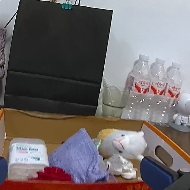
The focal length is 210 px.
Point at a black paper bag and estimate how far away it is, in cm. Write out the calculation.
Pixel: (58, 59)
Opposite edges: (9, 50), (104, 65)
Size in pixels = √((104 − 9)² + (65 − 50)²) = 96 px
Actual size ≈ 25.4 cm
Depth = focal length × actual size ÷ size in pixels = 210 × 25.4 ÷ 96 = 55.6 cm
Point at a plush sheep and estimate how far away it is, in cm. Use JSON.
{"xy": [124, 143], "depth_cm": 33.5}
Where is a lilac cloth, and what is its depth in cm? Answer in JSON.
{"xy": [79, 160], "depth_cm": 31.1}
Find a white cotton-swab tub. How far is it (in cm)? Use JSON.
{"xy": [27, 157], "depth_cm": 31.1}
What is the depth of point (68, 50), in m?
0.54
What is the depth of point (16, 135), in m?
0.44
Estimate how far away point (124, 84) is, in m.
0.69
